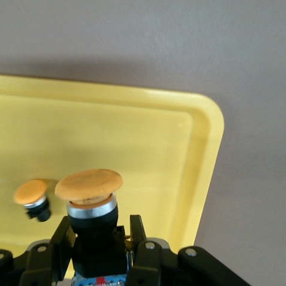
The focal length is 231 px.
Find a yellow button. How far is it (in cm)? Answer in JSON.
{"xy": [88, 186], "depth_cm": 13.0}
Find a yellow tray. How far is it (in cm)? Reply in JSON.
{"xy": [133, 137], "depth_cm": 27.1}
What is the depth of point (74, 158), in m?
0.284
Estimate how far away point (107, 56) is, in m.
0.242
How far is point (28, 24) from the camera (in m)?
0.234
